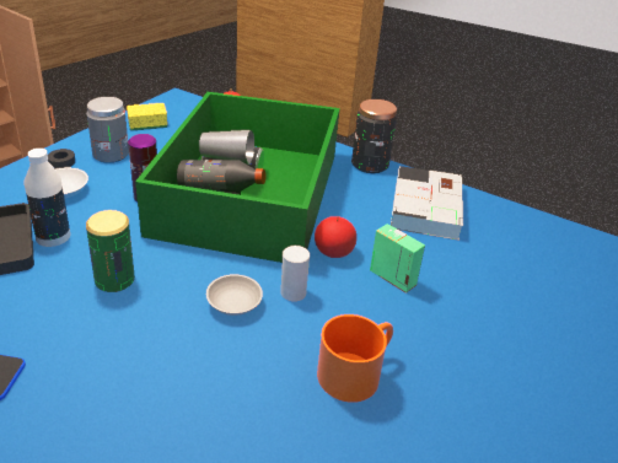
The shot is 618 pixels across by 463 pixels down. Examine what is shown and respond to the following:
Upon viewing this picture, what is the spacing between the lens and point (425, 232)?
45.98 inches

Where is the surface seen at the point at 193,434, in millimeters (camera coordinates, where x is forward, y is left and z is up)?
(783, 147, -255)

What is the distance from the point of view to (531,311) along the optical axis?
1023 mm

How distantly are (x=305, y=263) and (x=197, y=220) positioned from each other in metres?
0.22

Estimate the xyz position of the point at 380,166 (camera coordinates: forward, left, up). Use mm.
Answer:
(1321, -151, 141)

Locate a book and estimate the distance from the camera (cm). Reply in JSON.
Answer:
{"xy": [428, 203], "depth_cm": 119.3}

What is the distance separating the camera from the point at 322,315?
97.4 centimetres

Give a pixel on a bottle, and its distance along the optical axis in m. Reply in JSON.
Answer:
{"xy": [46, 200], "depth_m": 0.996}

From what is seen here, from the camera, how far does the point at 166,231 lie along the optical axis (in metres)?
1.07

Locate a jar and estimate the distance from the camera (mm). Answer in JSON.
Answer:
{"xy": [107, 129], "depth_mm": 1241}

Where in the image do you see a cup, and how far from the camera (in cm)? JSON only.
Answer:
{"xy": [229, 145], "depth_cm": 117.9}

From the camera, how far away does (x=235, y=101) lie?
1334mm

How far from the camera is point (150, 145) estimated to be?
43.54 inches

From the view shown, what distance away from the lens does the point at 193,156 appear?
129.1 centimetres

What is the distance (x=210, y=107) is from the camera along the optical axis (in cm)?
135.3
